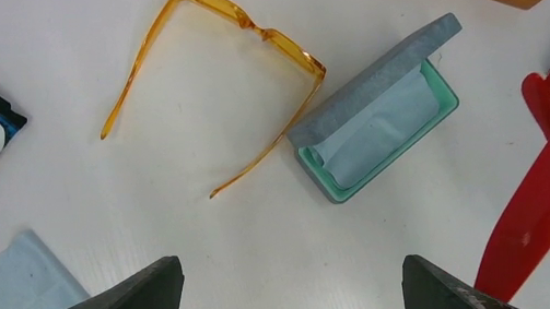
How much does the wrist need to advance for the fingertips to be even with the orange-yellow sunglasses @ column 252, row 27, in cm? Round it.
Around 28 cm forward.
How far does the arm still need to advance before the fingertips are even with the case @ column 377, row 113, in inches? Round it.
The case @ column 377, row 113 is 10 in ahead.
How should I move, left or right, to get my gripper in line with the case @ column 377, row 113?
I'm going with right.
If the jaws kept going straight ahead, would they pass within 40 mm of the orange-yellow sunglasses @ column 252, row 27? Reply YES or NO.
NO
